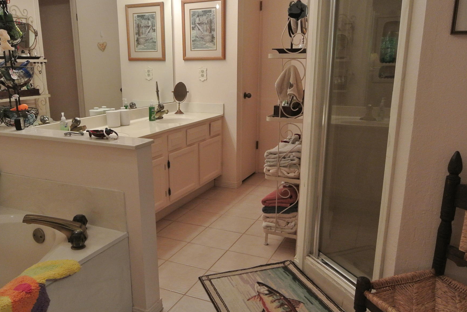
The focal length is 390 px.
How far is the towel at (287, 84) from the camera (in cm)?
238.7
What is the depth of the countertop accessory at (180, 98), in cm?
400.8
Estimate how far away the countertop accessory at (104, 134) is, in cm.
189.0
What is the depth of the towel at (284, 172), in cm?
274.1
